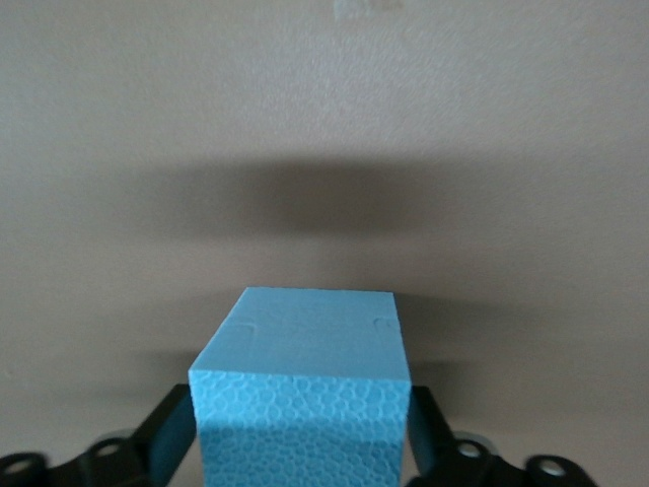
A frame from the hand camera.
Prompt: the depth at the light sky-blue block at pixel column 300, row 392? A rough figure will do.
Response: It's roughly 11 centimeters from the lens.

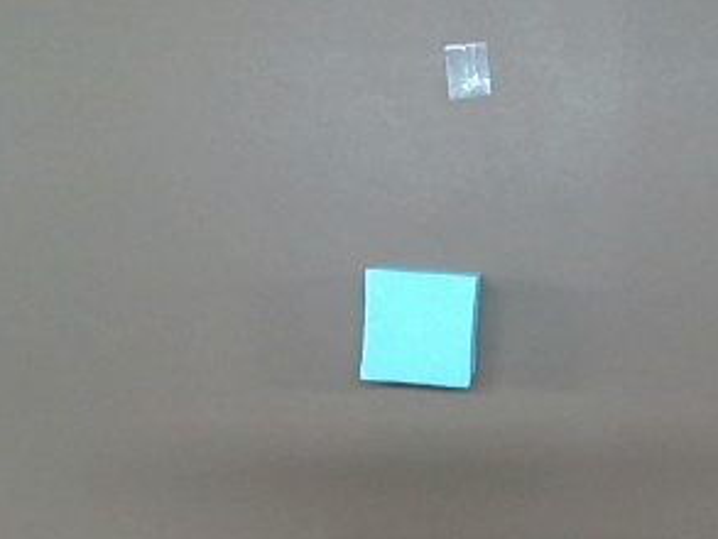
Prompt: the depth at the spot at pixel column 268, row 518? A rough figure will do.
Response: It's roughly 57 centimeters from the lens.

